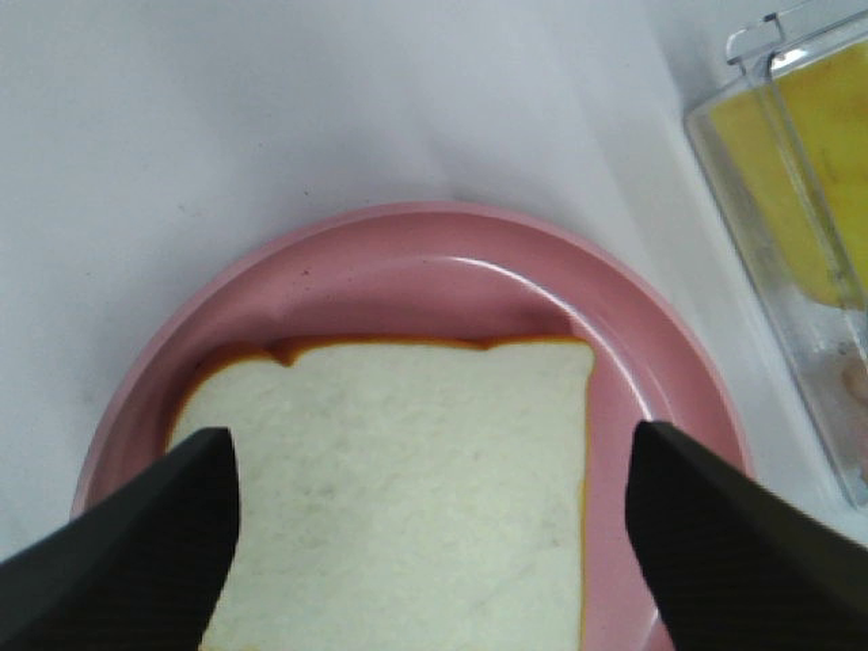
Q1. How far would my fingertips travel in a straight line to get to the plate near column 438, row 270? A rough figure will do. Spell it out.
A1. Four inches.

